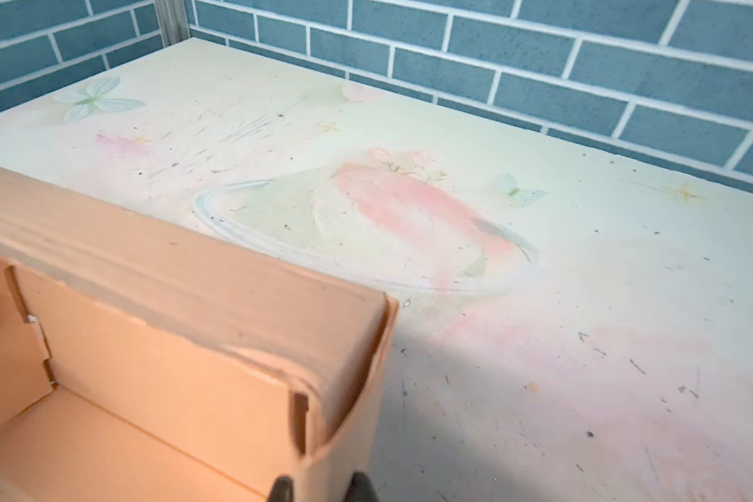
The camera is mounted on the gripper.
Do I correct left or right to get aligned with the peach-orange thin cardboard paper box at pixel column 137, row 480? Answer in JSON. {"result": "left"}
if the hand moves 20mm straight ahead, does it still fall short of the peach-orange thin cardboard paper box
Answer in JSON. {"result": true}
